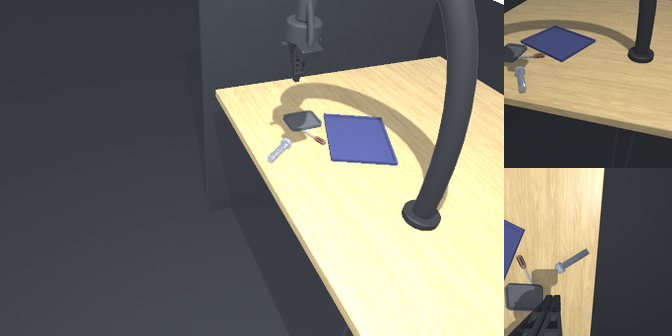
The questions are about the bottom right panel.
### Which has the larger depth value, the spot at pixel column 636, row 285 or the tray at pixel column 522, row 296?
spot at pixel column 636, row 285

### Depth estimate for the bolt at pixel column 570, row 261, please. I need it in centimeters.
34.3

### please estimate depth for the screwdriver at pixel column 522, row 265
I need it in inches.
13.6

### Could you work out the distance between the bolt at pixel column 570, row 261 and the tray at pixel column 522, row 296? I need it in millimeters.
193

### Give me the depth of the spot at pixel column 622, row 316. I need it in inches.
54.4

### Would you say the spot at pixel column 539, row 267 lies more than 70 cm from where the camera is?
No.

